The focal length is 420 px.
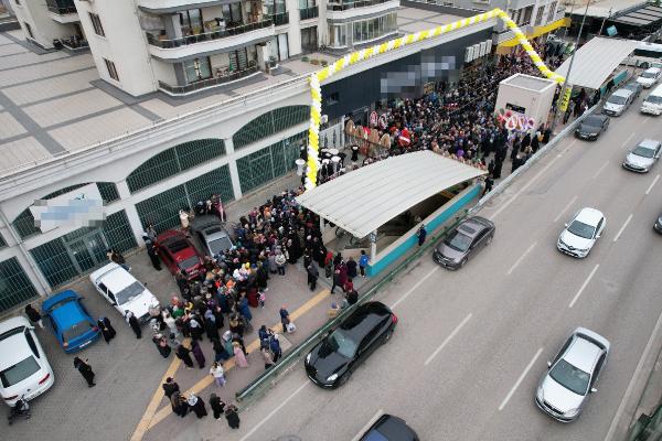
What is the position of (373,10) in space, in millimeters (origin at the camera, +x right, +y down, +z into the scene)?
(2862, -14160, 28438)

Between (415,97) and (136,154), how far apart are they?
21669 millimetres

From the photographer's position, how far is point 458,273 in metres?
18.6

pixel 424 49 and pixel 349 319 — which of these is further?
pixel 424 49

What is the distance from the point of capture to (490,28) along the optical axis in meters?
37.2

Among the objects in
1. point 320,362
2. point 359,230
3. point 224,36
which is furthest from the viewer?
point 224,36

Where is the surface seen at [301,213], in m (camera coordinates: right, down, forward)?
(-1.46, -0.36, 21.06)

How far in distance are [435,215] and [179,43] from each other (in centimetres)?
1510

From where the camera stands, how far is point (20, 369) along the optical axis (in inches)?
554

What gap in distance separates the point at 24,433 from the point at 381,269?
1399 cm

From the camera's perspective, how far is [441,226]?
71.3 feet

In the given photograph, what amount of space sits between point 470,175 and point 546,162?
8.68 m

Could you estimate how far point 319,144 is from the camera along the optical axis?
27.2 m

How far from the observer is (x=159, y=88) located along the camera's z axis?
74.8ft

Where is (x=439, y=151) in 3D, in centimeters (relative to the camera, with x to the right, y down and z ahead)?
(640, -406, 2488)

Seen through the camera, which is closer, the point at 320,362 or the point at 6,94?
the point at 320,362

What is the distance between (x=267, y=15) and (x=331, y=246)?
14190 millimetres

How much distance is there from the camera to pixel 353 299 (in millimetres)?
16531

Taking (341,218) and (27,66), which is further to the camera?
(27,66)

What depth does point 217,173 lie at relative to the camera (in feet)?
73.8

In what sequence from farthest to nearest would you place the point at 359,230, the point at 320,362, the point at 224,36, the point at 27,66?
the point at 27,66 > the point at 224,36 > the point at 359,230 > the point at 320,362

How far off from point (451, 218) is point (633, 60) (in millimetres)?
33488

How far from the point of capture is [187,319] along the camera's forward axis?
15383 mm
